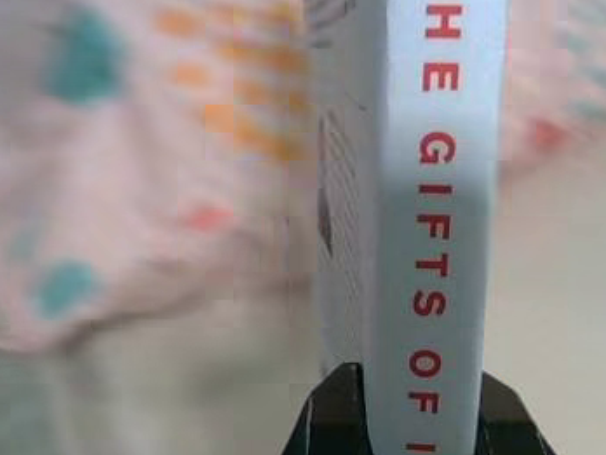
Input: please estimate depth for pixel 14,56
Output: Pixel 14,56 sits about 37 cm away.
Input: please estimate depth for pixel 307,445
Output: Pixel 307,445 sits about 8 cm away.
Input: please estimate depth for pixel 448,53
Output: Pixel 448,53 sits about 7 cm away.
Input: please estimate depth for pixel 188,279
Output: Pixel 188,279 sits about 34 cm away.
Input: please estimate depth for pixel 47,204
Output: Pixel 47,204 sits about 33 cm away.
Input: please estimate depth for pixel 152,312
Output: Pixel 152,312 sits about 35 cm away.
